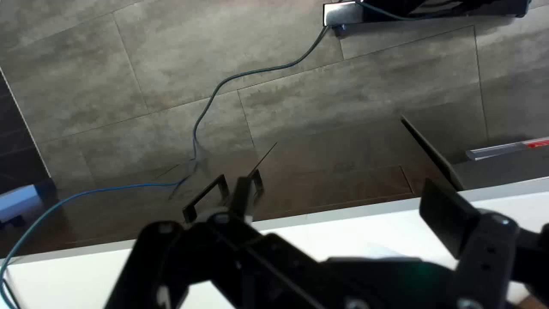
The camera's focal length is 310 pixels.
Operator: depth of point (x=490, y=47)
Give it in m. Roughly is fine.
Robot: 1.1 m
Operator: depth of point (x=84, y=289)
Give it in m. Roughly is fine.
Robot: 0.7 m
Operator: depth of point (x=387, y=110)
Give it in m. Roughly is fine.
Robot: 1.3 m
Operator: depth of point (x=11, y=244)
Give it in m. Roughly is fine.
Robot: 0.9 m
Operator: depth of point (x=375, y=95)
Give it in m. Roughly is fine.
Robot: 1.3 m
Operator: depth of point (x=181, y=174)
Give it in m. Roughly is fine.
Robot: 1.2 m
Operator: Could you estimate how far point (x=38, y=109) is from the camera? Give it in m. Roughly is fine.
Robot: 1.7 m
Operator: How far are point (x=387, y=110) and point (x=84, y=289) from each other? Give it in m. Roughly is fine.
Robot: 1.2 m
